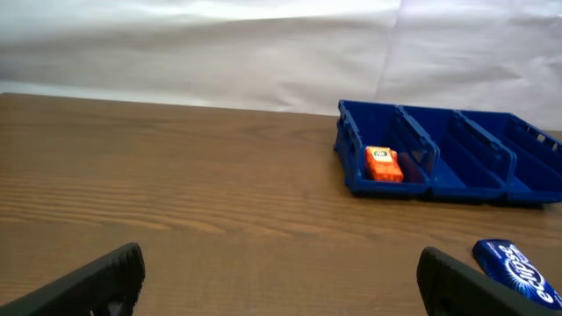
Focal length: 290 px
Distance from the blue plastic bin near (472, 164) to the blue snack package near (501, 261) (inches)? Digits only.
7.0
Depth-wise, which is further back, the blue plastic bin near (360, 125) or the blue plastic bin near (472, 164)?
blue plastic bin near (360, 125)
